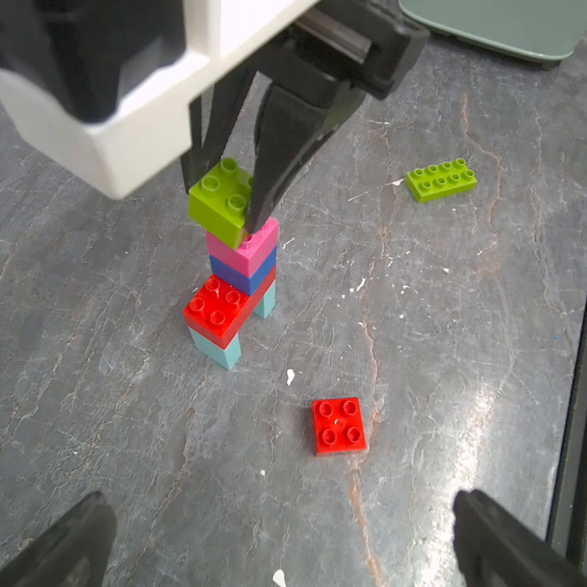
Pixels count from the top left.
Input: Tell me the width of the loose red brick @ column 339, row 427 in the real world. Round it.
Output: The breadth of the loose red brick @ column 339, row 427 is about 3cm.
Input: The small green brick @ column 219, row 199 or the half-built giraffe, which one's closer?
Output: Weighing the half-built giraffe against the small green brick @ column 219, row 199 for camera distance, the nearer is the small green brick.
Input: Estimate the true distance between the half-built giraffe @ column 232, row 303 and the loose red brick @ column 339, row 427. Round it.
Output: The direct distance between the half-built giraffe and the loose red brick @ column 339, row 427 works out to 10cm.
